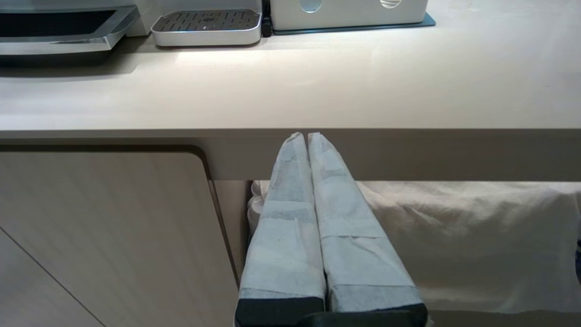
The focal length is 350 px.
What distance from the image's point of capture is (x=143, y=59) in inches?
22.62

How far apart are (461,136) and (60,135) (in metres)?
0.52

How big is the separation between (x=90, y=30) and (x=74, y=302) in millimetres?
667

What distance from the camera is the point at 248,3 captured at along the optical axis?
2.092 feet

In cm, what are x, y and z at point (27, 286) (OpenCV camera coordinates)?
(-61.6, 28.9, 78.2)

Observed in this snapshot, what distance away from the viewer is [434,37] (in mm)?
609

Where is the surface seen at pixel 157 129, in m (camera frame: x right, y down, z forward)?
(-0.170, -0.043, 0.437)

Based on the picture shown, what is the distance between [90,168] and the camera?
1.593 feet

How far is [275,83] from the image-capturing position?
511 mm

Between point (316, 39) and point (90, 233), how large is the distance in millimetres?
530

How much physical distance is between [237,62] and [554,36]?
0.53 meters

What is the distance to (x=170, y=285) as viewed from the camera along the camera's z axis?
2.426 feet

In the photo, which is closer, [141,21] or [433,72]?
[433,72]

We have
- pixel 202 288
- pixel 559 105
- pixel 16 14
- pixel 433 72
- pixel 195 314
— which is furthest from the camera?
pixel 195 314

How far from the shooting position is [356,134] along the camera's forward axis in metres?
0.44

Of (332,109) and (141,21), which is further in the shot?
(141,21)

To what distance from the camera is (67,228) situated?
599mm

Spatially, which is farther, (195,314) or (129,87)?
(195,314)

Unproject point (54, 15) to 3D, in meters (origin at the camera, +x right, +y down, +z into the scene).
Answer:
(-0.405, -0.253, 0.576)

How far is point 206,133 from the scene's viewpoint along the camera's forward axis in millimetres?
440

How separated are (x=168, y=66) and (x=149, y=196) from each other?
21.3 centimetres

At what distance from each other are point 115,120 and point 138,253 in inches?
11.97

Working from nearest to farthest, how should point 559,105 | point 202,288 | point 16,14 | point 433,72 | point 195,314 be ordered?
point 559,105 < point 433,72 < point 16,14 < point 202,288 < point 195,314
